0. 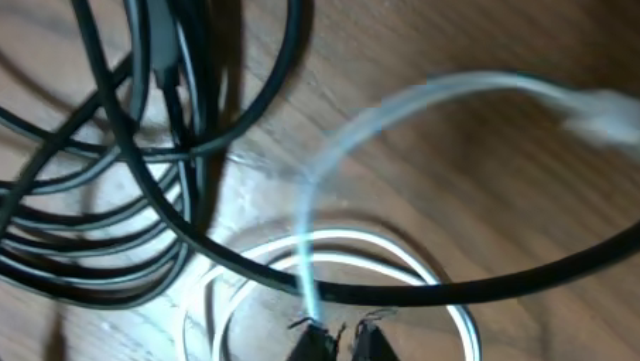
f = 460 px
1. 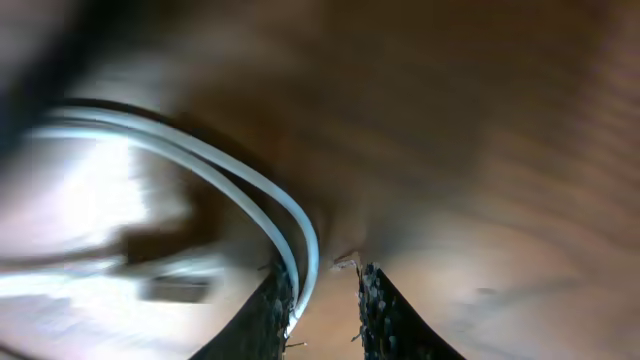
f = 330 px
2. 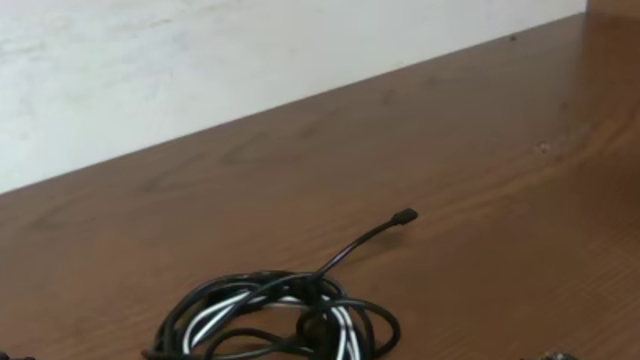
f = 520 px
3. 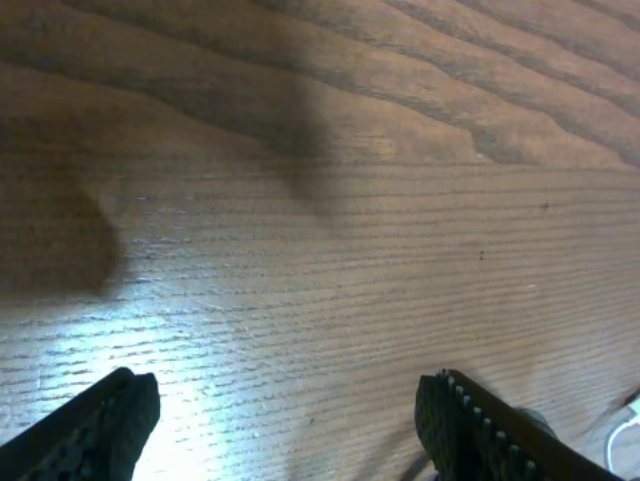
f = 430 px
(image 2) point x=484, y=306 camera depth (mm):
352
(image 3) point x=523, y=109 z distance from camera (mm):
169
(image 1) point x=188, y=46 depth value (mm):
61
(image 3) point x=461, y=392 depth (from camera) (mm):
85
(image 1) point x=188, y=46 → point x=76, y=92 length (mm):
23
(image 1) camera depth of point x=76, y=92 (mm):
61
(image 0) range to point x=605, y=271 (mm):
150
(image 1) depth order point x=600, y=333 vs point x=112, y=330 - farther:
point x=600, y=333
